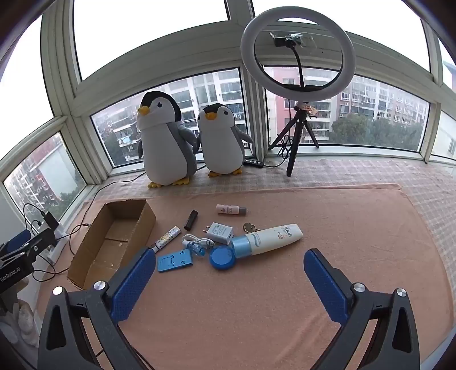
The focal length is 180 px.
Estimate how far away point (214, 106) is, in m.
0.434
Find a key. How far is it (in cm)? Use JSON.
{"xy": [250, 227], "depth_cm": 37.0}
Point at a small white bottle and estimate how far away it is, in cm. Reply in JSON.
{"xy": [231, 210], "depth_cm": 40.5}
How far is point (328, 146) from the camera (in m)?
0.566
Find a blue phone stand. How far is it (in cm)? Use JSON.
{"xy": [174, 259], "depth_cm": 33.5}
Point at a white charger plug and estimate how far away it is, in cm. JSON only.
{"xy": [221, 232], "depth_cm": 35.3}
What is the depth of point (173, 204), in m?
0.475
